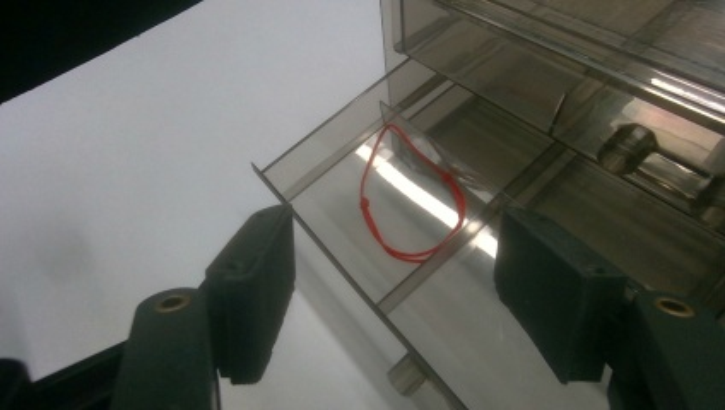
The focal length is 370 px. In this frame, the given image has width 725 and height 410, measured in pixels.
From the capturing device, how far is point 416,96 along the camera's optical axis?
0.193 metres

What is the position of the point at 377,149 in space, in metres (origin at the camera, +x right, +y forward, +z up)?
(0.009, 0.233, 0.035)

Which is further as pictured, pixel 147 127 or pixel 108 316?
pixel 147 127

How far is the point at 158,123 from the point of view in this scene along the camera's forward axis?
271 mm

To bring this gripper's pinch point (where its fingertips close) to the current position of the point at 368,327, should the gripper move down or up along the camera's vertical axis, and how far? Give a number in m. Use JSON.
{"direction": "down", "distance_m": 0.052}

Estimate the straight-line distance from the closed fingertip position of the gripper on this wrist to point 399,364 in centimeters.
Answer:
5.0

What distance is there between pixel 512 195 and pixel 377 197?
75 mm

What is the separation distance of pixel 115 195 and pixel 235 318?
8.76 inches

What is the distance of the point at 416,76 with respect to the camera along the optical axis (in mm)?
182

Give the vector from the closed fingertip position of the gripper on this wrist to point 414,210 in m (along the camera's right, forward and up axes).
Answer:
(0.021, 0.095, 0.003)

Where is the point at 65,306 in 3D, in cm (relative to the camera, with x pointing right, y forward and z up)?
(-16.1, 20.1, -5.6)

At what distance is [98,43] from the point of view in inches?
13.93

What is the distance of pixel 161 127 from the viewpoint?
0.268 meters

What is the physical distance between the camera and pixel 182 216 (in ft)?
0.736

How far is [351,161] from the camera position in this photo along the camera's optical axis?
231 mm

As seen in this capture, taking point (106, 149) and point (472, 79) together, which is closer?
point (472, 79)

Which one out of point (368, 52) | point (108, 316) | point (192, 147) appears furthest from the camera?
point (368, 52)

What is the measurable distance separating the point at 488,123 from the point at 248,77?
7.13 inches

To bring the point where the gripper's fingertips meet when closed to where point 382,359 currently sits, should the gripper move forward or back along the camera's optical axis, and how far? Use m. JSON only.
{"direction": "forward", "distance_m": 0.056}

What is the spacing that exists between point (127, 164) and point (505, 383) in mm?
262

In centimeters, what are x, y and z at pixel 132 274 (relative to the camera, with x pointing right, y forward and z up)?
(-12.9, 20.7, -3.9)

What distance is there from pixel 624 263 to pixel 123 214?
28.1 centimetres

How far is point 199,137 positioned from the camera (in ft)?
0.845

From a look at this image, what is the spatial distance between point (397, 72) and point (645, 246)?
0.485 feet

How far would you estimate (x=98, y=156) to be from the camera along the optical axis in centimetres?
26.0

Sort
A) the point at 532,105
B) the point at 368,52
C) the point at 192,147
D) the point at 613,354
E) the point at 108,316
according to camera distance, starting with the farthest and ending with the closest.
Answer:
the point at 368,52
the point at 192,147
the point at 108,316
the point at 532,105
the point at 613,354
